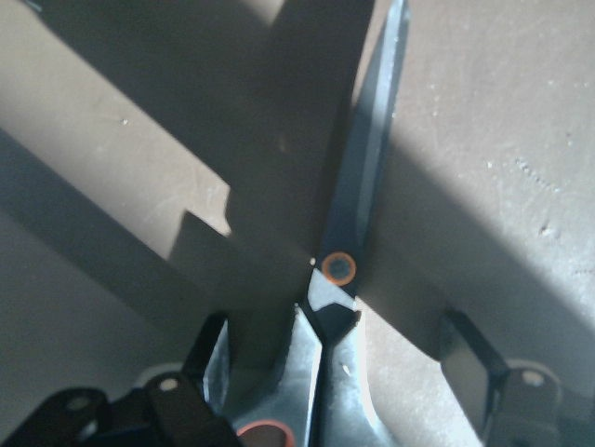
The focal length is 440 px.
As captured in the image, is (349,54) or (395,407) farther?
(395,407)

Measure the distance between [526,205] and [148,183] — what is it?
118 mm

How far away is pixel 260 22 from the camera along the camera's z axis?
125 mm

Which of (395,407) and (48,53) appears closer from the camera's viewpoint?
(48,53)

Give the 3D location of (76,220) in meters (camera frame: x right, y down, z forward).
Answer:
(-0.072, -0.001, 0.137)

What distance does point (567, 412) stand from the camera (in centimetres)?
9.5

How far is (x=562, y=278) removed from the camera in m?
0.140

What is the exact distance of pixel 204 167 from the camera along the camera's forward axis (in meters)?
0.133

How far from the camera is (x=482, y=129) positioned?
0.130 meters

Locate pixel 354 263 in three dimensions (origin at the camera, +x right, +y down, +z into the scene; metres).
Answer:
(0.015, 0.012, 0.132)

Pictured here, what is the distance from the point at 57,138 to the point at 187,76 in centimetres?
4.4

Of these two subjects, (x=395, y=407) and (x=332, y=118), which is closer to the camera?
(x=332, y=118)

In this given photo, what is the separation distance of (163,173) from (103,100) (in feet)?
0.089

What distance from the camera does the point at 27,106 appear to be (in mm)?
129

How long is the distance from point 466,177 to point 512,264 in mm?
33

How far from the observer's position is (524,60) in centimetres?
12.6

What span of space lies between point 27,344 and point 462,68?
165 mm

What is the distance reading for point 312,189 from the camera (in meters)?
0.134

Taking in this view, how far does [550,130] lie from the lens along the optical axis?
0.130m

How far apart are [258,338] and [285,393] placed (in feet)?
0.064

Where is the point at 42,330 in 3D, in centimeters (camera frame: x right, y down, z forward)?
(-8.8, 3.6, 14.4)
